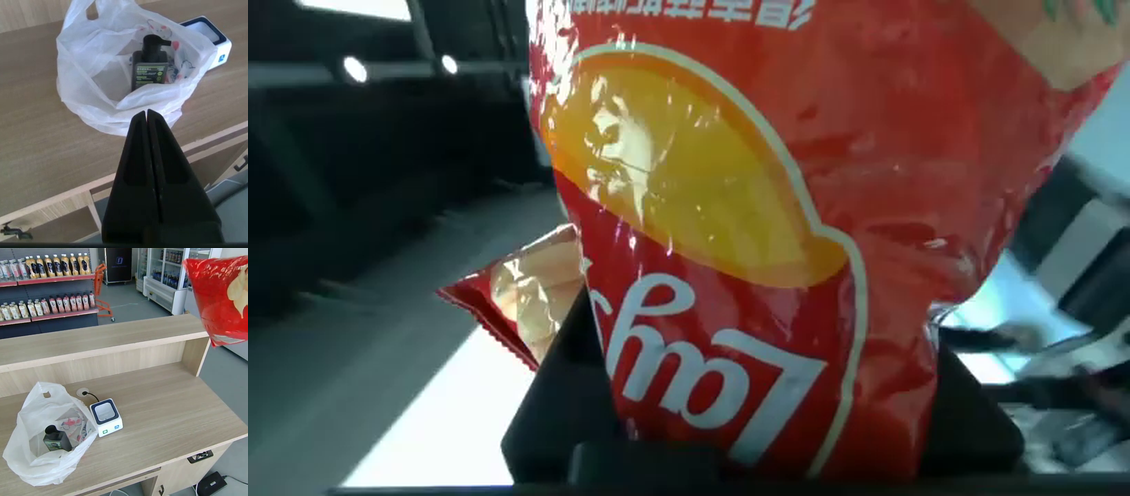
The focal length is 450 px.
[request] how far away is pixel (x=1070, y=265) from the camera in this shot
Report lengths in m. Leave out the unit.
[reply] 0.305
